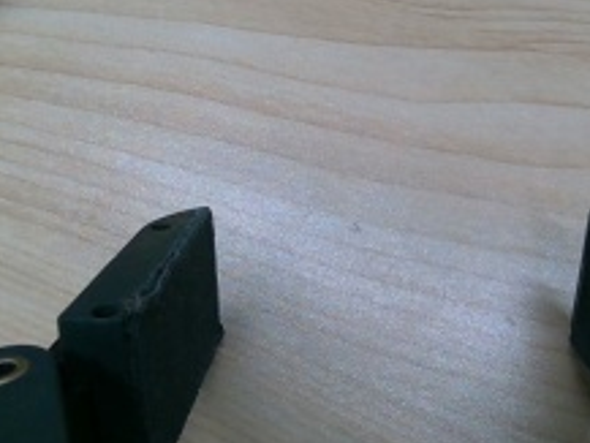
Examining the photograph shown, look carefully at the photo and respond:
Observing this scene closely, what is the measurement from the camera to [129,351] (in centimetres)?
6.3

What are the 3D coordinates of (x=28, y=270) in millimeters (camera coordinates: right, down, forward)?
(-50, 9, 116)

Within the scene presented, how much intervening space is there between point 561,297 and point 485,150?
0.115 feet

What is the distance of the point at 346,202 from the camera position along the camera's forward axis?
11.9cm

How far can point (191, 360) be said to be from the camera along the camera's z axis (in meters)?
0.079

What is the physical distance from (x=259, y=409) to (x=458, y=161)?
0.209ft

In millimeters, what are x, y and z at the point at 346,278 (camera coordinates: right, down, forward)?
(10, 11, 111)

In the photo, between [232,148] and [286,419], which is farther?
[232,148]

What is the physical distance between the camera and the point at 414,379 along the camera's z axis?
0.330 ft

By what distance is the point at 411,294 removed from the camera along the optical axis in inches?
4.25

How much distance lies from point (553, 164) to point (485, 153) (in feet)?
0.047

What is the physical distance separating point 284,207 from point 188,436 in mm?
46

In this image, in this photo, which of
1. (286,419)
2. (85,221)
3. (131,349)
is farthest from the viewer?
(85,221)

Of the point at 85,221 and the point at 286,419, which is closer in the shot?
the point at 286,419

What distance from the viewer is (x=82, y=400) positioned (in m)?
0.064

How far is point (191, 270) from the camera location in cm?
8.0

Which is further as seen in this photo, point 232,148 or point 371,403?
point 232,148

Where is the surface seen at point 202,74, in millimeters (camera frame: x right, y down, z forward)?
(-21, -33, 138)

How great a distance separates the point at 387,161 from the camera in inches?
4.84

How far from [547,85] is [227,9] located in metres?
0.079

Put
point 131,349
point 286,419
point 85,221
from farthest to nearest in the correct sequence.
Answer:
1. point 85,221
2. point 286,419
3. point 131,349

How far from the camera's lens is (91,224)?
0.396 ft

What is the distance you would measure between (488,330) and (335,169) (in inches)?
1.75
